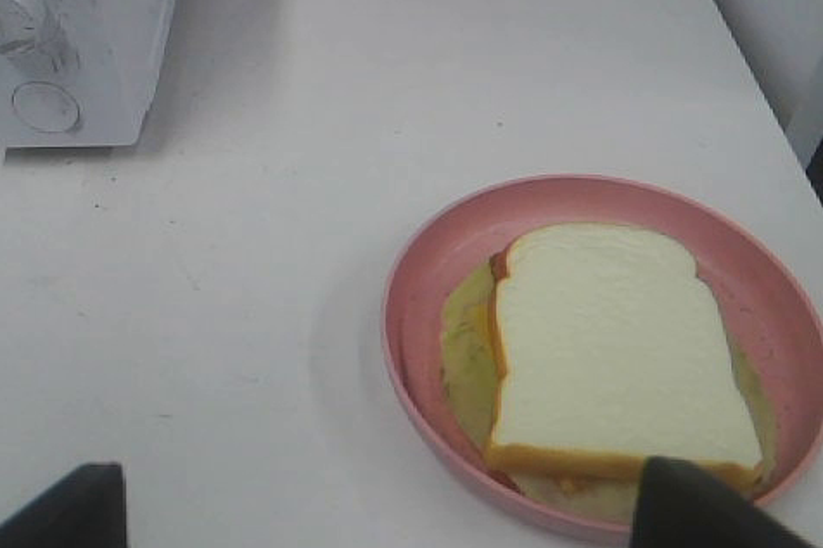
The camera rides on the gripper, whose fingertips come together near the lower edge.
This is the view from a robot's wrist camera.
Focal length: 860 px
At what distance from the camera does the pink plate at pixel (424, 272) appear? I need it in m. 0.445m
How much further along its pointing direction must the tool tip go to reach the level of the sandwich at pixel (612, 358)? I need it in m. 0.233m
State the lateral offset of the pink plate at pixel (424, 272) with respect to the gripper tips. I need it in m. right 0.030m
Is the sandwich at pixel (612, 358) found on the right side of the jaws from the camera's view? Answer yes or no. yes
